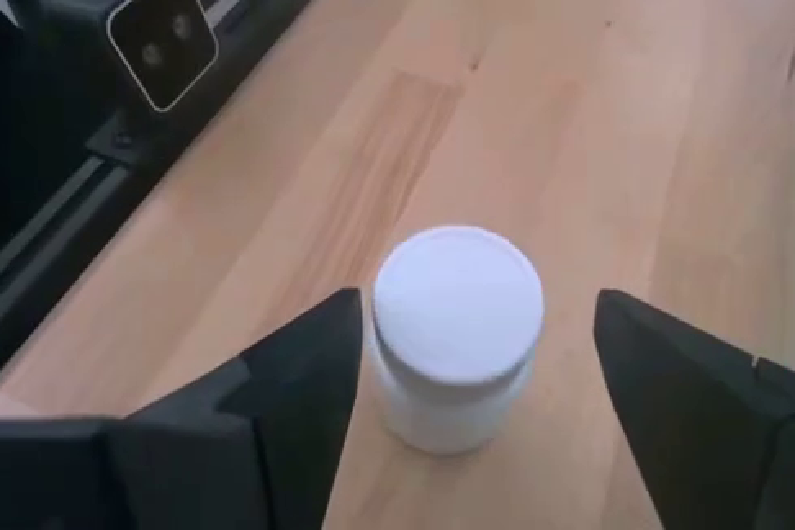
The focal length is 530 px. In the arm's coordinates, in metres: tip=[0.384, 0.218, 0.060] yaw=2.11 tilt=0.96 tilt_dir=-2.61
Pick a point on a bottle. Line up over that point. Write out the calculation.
Bottle: pixel (457, 334)
Spot straight below the gripper: (479, 323)
Offset right in the image ≈ -0.005 m
Offset up in the image ≈ -0.005 m
Image right, in the arm's axes = (cos(yaw), sin(yaw)) = (cos(2.11), sin(2.11)) = (-0.513, 0.858)
Image up, in the arm's axes = (-sin(yaw), cos(yaw)) = (-0.858, -0.513)
Move = offset right * image right + offset up * image up = -0.005 * (-0.513, 0.858) + (-0.005) * (-0.858, -0.513) = (0.007, -0.002) m
Goal = tip + move = (0.384, 0.218) + (0.007, -0.002) = (0.391, 0.216) m
Distance to move = sqrt(0.007^2 + (-0.002)^2) = 0.007 m
Already lined up (within 0.02 m)? 0.007 < 0.02, so yes
